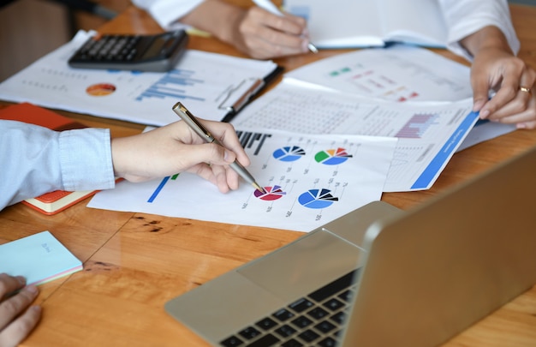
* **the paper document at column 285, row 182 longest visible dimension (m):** 0.299
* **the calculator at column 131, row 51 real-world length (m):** 0.142
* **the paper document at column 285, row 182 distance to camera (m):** 1.053
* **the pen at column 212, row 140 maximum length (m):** 0.121
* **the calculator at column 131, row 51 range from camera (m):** 1.303
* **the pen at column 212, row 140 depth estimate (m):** 1.024
